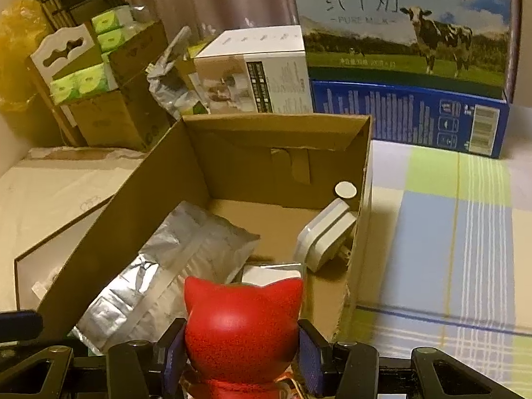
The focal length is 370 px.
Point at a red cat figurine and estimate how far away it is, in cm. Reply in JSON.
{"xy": [241, 330], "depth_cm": 11.5}
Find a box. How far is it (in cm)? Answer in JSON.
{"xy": [400, 9], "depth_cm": 33.6}
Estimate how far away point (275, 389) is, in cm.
11.9
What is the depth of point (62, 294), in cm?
26.4
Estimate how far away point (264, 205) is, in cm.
44.9
